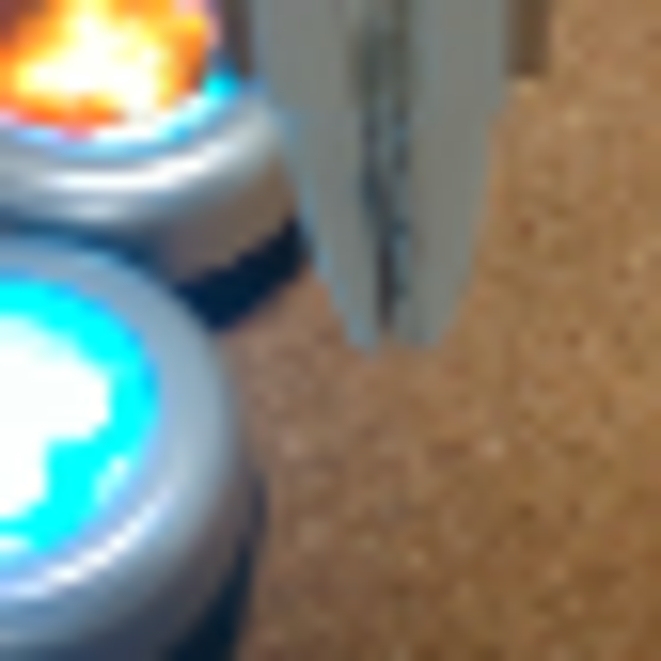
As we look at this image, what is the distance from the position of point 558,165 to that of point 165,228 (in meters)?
0.085

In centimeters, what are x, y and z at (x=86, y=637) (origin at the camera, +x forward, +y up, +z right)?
(21.6, -3.9, -3.1)

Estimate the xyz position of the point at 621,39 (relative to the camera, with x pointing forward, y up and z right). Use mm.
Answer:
(333, 60, 59)

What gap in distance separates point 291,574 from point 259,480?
1.8cm

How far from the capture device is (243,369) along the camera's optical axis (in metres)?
0.281

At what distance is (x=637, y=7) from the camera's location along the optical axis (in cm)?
33.9

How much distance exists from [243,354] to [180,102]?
4.6cm

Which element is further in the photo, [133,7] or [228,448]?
[133,7]

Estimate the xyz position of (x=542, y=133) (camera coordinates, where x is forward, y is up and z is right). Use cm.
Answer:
(31.6, 3.8, 4.1)

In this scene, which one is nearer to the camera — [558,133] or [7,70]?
[7,70]

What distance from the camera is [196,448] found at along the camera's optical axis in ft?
0.744

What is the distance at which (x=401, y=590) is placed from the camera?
10.00 inches

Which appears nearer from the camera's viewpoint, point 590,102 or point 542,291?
point 542,291

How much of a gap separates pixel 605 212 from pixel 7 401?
127mm

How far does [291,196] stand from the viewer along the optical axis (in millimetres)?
277

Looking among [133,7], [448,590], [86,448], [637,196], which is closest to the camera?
[86,448]

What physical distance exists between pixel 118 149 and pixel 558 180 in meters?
0.090

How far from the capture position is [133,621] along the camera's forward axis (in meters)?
0.219

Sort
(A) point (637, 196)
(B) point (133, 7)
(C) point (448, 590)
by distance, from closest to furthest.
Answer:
(C) point (448, 590) → (B) point (133, 7) → (A) point (637, 196)

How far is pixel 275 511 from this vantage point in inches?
10.37

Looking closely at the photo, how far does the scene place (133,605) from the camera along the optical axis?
21.8 centimetres

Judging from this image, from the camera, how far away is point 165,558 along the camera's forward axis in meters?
0.219

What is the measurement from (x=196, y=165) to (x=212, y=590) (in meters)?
0.069
